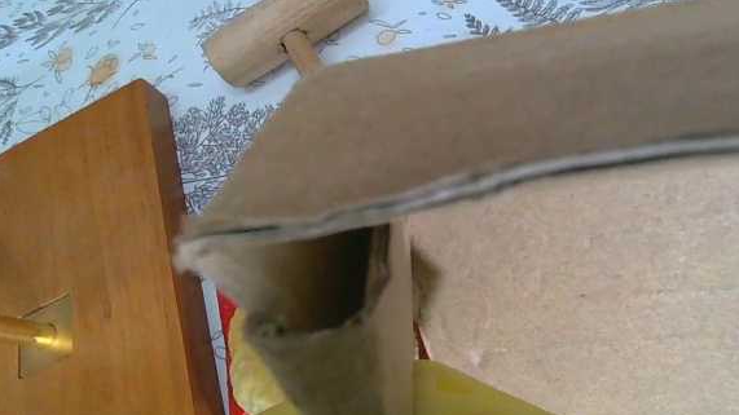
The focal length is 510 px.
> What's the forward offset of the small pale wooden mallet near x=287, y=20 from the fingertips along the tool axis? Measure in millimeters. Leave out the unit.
159
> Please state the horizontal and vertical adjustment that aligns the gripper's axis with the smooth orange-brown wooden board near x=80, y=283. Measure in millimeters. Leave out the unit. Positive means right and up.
[-128, -45]
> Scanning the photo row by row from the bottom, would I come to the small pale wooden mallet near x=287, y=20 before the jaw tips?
no
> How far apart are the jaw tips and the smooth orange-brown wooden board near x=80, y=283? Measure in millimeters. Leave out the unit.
167
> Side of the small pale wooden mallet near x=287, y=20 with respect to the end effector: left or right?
left
